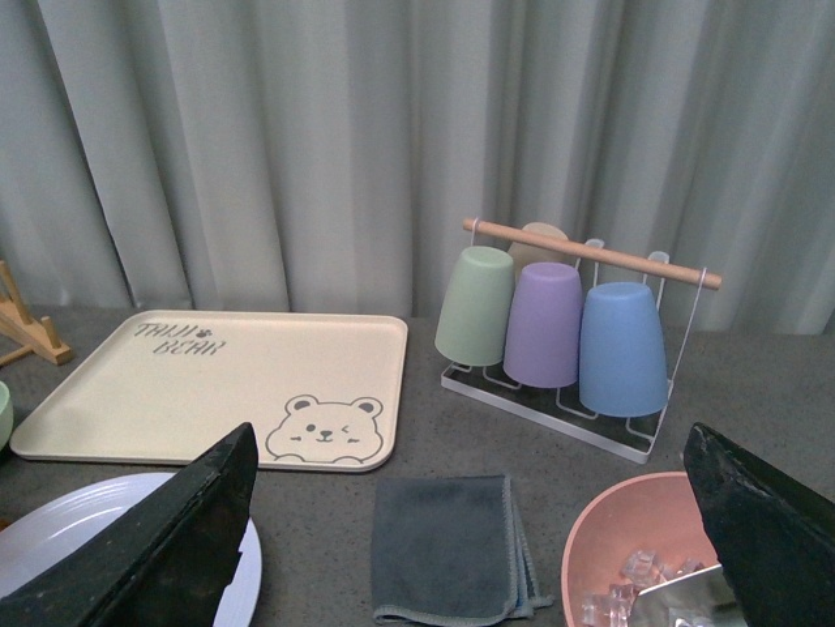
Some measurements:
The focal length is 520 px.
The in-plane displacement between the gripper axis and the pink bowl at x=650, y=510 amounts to 6.1 inches right and 9.0 inches down.
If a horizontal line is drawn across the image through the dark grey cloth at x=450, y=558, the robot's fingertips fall above it.
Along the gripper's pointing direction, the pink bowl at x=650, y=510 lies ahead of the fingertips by 6.8 inches.
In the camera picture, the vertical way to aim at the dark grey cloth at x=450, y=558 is down.
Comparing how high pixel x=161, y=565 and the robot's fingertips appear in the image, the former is lower.
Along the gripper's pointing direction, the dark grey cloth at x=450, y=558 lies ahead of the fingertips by 7.1 inches.
